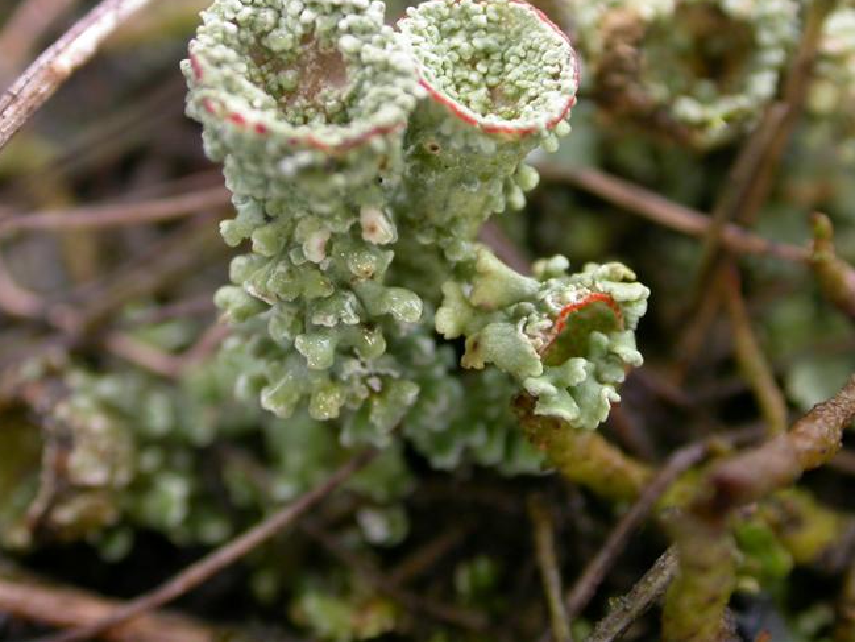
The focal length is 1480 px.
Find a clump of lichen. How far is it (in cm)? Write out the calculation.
Pixel: (365, 175)
Edges: (330, 417), (381, 5)
Size in the image = sqrt((381 - 330)^2 + (417 - 5)^2) = 415 px
Real size: about 1.2 cm
Distance = focal length * real size / size in the image = 1480 * 1.2 / 415 = 4.3 cm
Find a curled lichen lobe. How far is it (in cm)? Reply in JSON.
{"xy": [299, 61], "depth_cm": 4.3}
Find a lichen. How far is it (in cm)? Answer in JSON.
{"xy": [683, 42], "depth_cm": 5.7}
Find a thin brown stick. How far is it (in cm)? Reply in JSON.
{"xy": [762, 150], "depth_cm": 5.7}
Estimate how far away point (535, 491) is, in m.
0.054
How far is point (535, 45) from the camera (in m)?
0.045
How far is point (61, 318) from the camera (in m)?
0.062
